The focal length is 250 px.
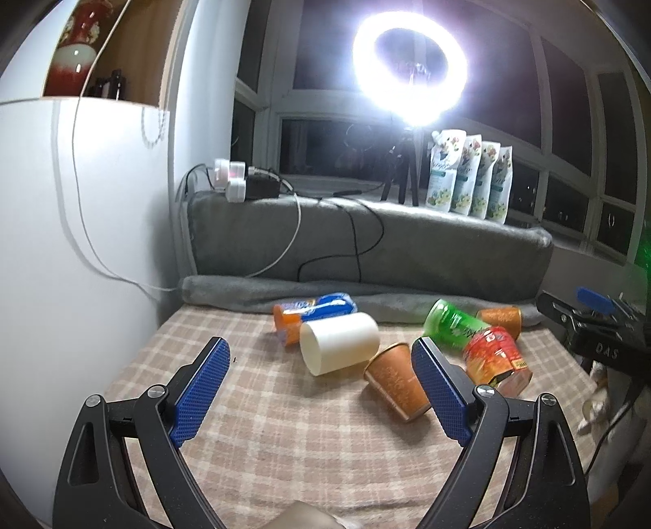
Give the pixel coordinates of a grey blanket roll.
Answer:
(326, 291)

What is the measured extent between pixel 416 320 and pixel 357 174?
0.92 meters

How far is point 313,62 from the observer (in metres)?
0.90

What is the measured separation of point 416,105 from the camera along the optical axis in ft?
1.36

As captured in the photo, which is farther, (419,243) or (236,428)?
(419,243)

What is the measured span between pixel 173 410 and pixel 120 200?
1.301ft

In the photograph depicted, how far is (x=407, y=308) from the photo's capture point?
43.5cm

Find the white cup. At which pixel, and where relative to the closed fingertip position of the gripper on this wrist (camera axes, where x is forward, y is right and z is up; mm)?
(340, 343), offset (174, 25, -56)

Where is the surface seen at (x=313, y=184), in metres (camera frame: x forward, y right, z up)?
(1.159, -0.033, 0.417)

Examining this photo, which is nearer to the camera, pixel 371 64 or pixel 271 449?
pixel 271 449

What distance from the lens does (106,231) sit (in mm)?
277

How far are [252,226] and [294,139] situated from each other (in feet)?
2.82

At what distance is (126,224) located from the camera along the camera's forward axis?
1.065ft

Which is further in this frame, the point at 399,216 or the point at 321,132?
the point at 321,132

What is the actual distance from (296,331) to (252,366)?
0.08 m

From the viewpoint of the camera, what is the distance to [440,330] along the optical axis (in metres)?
0.37

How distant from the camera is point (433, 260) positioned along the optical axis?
45.1 cm

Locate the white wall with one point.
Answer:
(81, 265)

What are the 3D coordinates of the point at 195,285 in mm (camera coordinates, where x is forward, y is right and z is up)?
(433, -237, -27)

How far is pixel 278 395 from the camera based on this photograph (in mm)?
285
